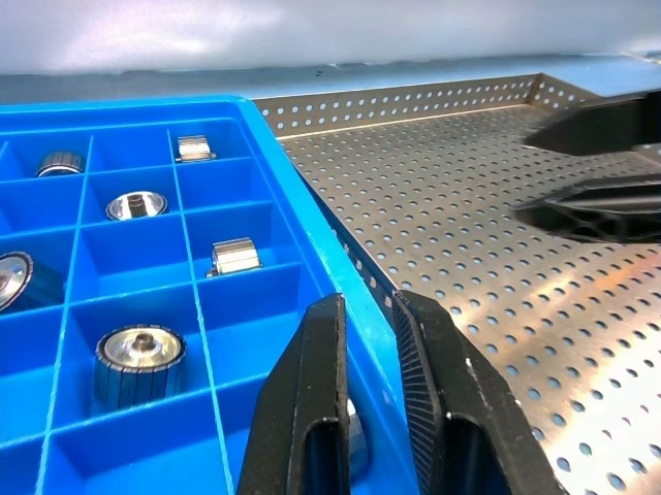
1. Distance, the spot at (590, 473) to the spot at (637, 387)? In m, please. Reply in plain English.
About 0.07 m.
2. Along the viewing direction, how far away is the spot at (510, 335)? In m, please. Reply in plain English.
Roughly 0.27 m.
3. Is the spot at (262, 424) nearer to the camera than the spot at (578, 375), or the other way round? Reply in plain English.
The spot at (262, 424), I think.
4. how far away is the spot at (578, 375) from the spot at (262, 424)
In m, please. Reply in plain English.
I get 0.25 m.
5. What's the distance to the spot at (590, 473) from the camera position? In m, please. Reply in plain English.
I'd say 0.20 m.
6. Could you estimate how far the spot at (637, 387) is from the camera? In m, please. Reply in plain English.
Around 0.24 m.
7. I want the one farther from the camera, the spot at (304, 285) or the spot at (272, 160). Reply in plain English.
It would be the spot at (272, 160).
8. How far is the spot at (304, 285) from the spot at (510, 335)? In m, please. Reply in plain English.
Roughly 0.15 m in a straight line.
